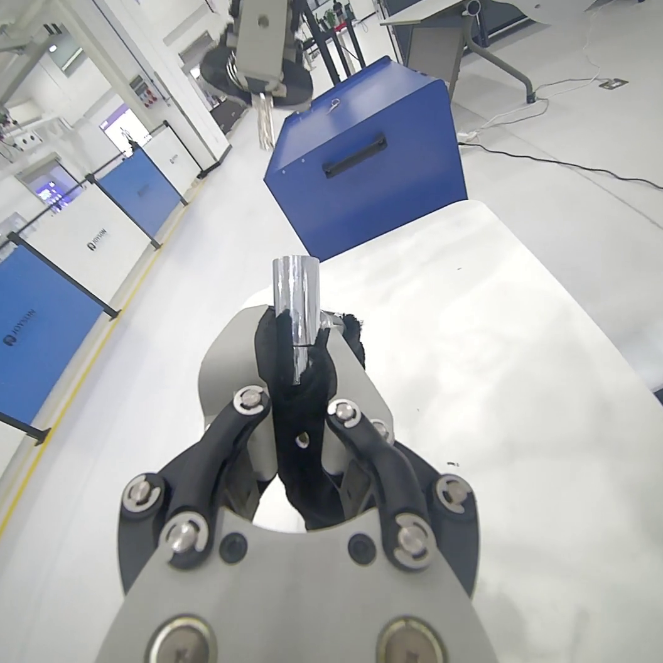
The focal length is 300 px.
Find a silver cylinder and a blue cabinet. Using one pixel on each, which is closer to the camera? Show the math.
Silver cylinder: at (294, 309), depth ≈ 12.0 cm
Blue cabinet: at (369, 175), depth ≈ 66.3 cm
Comparison: 12.0 < 66.3
Closer to the camera: silver cylinder
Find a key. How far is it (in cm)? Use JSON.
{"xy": [266, 124], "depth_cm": 14.0}
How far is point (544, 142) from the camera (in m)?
1.580
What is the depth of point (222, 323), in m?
2.037
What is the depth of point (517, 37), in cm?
272.3
